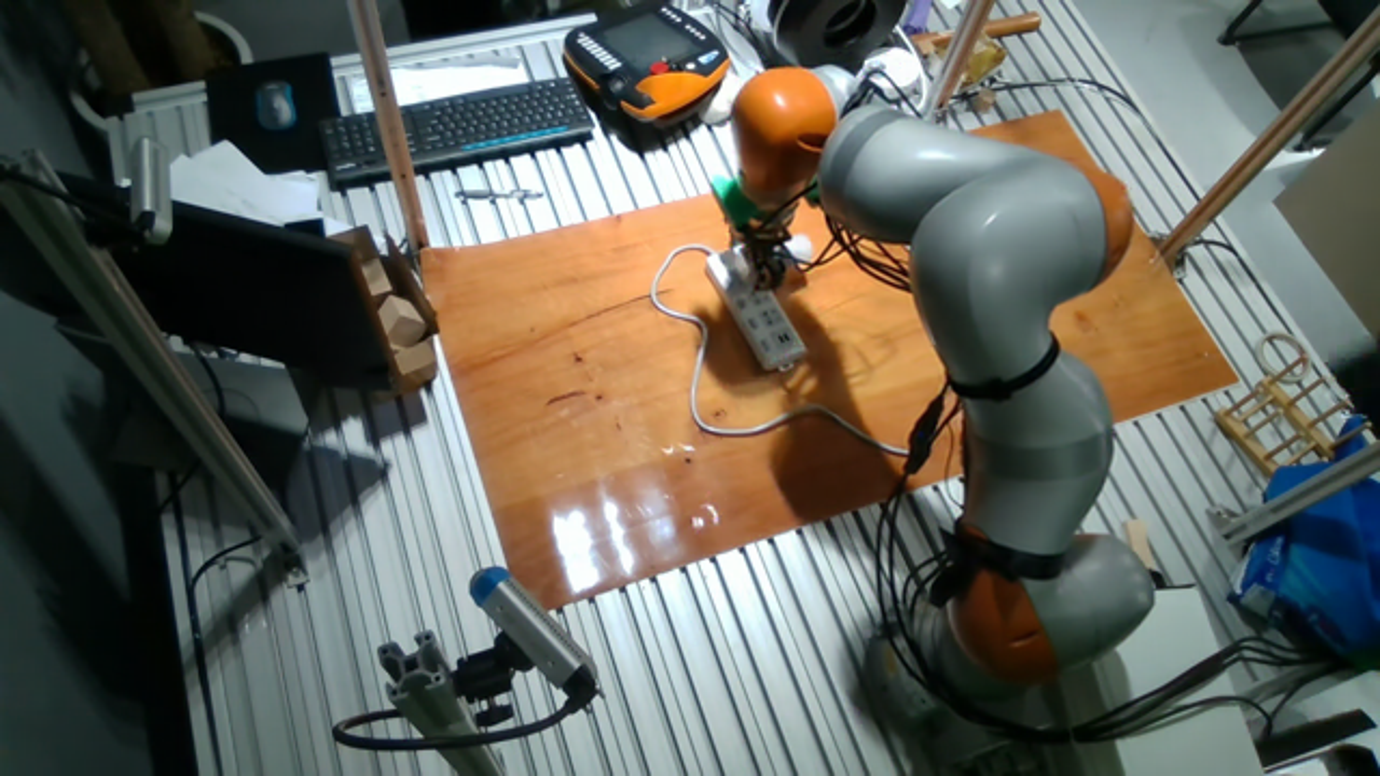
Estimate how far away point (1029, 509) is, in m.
0.927
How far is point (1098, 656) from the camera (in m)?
0.960
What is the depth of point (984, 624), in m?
0.956
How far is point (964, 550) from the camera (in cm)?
97.6
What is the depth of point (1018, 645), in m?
0.950
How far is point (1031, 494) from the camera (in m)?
0.923
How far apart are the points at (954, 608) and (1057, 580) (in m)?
0.104
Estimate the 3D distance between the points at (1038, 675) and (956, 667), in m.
0.079
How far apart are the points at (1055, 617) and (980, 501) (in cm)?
13.0
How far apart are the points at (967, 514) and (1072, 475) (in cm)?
11.4
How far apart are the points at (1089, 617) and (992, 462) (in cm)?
18.2
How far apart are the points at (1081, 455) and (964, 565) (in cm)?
15.9
